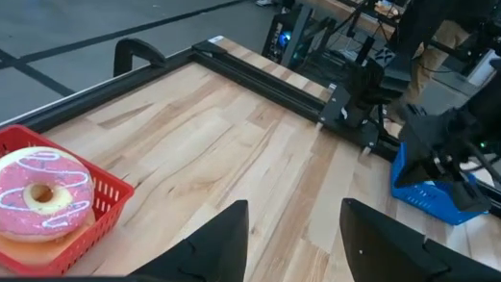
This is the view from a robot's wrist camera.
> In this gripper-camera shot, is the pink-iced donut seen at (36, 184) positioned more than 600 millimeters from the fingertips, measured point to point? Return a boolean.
false
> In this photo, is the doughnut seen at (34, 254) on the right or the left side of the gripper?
left
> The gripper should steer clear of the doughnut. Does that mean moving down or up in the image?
up
